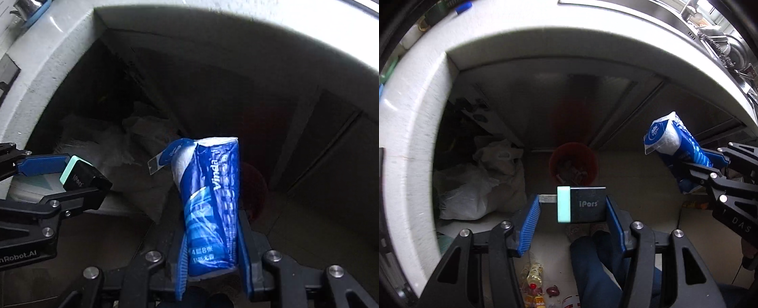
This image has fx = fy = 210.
When the bin seen at (252,183) and the blue tissue pack seen at (211,197) are compared by camera distance, the farther is the bin.
From the camera's viewpoint, the farther of the surface at (146,183) and the surface at (103,130) is the surface at (146,183).
Comparing how far the surface at (137,282) and the surface at (191,227) are from the camera, the nearer is the surface at (137,282).
